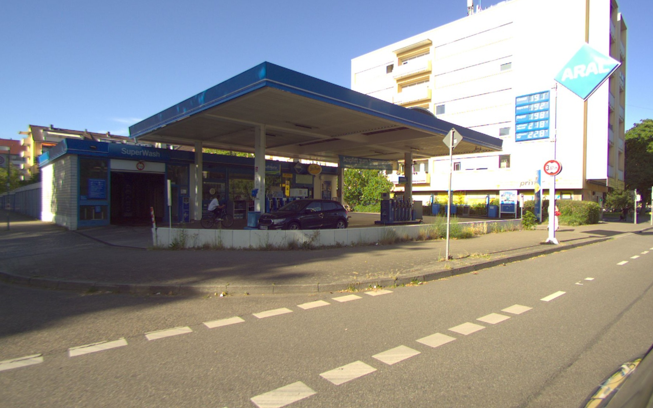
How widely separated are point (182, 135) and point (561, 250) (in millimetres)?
17917

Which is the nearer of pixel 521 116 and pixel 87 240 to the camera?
pixel 87 240

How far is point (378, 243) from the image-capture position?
39.2ft

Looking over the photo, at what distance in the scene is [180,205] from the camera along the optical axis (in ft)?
67.1

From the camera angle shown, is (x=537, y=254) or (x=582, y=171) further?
(x=582, y=171)

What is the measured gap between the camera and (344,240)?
1131 cm

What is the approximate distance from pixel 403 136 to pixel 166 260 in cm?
1449

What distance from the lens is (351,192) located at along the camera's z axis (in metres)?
44.5

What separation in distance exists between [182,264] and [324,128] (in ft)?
36.3

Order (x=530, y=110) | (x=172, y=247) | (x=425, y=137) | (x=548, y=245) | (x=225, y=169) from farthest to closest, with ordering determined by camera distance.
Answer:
(x=225, y=169)
(x=425, y=137)
(x=530, y=110)
(x=548, y=245)
(x=172, y=247)

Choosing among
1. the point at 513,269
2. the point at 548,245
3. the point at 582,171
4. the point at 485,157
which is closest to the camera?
the point at 513,269

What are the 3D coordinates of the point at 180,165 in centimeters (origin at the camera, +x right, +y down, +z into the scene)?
(-881, -225, 2165)

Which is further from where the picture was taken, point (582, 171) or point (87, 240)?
point (582, 171)

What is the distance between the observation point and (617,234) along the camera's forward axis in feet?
65.9

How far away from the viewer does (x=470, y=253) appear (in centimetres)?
1001

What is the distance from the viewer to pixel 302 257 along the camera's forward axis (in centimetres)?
890

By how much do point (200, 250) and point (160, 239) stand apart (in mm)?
1685

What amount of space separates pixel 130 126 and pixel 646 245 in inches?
951

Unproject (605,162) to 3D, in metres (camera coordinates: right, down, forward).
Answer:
(23.01, -3.30, 30.71)

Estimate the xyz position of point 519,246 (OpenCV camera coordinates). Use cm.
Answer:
(642, 135, 1229)

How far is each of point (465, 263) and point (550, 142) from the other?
29764 millimetres

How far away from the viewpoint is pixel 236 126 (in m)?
17.0

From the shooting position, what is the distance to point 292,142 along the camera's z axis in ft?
69.8
